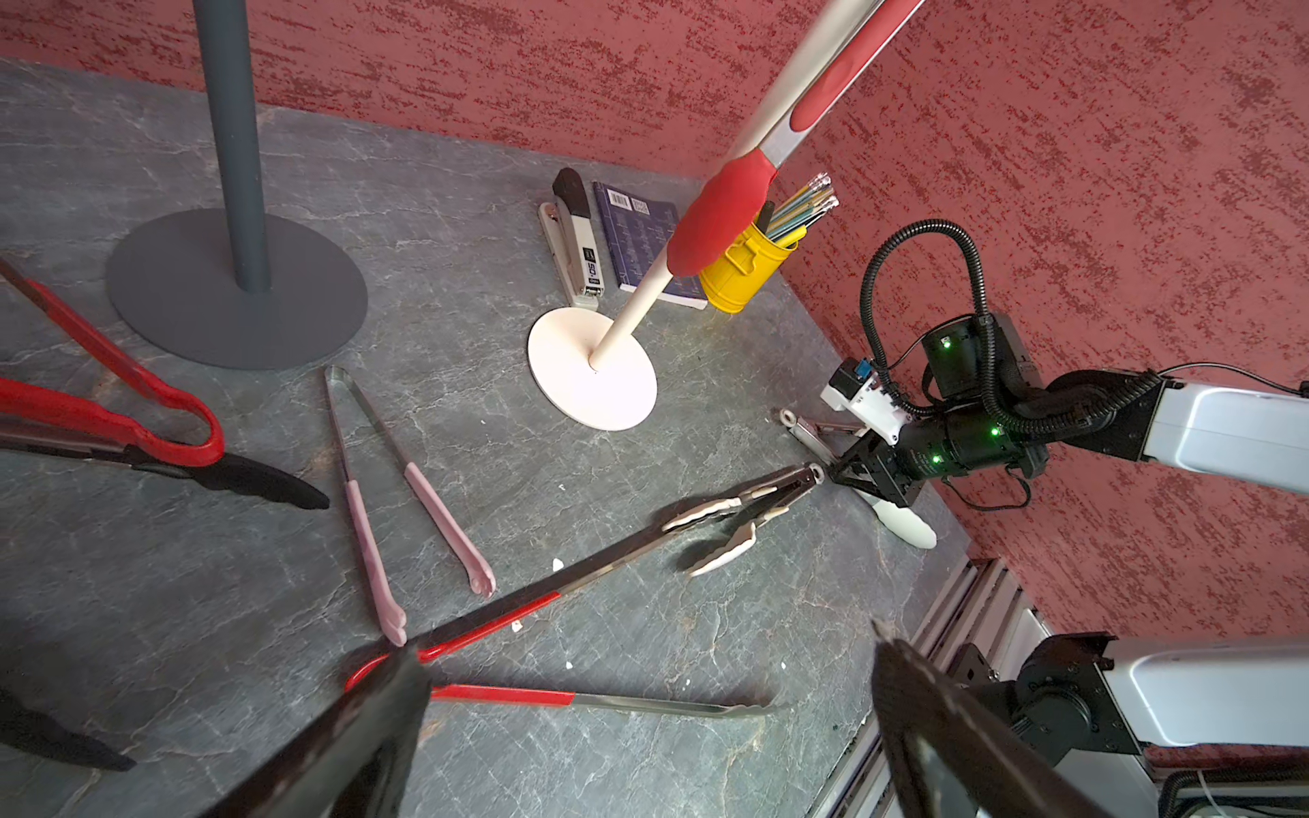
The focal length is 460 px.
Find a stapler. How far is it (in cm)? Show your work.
Location: (566, 214)
Endpoints: (557, 176), (582, 306)
Apparent size = √((582 − 557)² + (306 − 176)²) = 132 px
Real size ≈ 14.4 cm
Depth = focal length × real size ÷ apparent size = 460 × 14.4 ÷ 132 = 50.2 cm
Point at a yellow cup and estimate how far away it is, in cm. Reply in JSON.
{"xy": [752, 260], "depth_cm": 58.5}
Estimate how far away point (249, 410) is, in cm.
29.0
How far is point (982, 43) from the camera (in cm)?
60.5
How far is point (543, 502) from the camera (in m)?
0.361
